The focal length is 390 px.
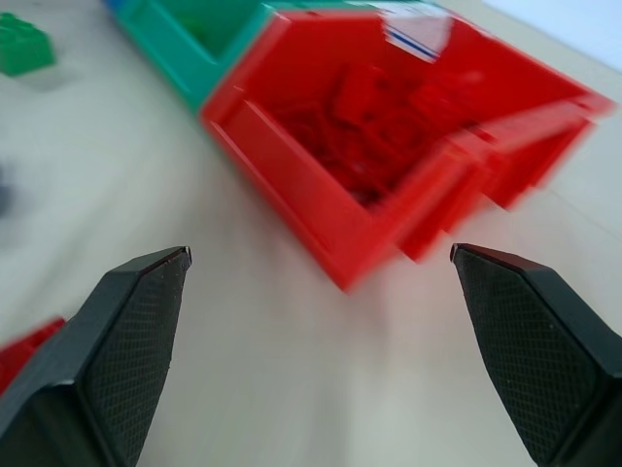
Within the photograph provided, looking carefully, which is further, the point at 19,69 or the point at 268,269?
the point at 19,69

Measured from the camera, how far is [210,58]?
8.40 inches

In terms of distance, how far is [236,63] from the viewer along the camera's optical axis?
0.634 feet

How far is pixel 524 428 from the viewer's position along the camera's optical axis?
0.234ft

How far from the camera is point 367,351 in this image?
0.16m

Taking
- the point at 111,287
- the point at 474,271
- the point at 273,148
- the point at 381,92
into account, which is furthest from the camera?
the point at 381,92

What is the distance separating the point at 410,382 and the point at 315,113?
15.1 centimetres

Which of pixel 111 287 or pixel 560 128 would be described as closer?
pixel 111 287

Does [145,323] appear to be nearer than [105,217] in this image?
Yes

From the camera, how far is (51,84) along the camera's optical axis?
0.847 feet

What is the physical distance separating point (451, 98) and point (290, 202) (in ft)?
0.48

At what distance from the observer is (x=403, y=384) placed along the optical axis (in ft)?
0.51

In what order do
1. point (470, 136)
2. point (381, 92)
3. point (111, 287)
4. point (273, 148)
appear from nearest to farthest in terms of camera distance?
point (111, 287), point (470, 136), point (273, 148), point (381, 92)

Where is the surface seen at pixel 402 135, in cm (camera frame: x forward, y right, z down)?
(22.4, 5.7, -5.7)

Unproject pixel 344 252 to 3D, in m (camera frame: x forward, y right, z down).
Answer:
(0.156, 0.016, 0.008)

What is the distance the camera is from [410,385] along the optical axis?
0.512ft

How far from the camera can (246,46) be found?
0.19 metres

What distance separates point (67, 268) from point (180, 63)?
13.4 cm

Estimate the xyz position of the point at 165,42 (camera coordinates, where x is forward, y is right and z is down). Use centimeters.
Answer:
(23.9, -8.8, -11.9)

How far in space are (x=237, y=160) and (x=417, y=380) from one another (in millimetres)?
131

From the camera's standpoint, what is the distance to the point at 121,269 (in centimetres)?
7.8

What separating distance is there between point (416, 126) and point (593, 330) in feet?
0.61
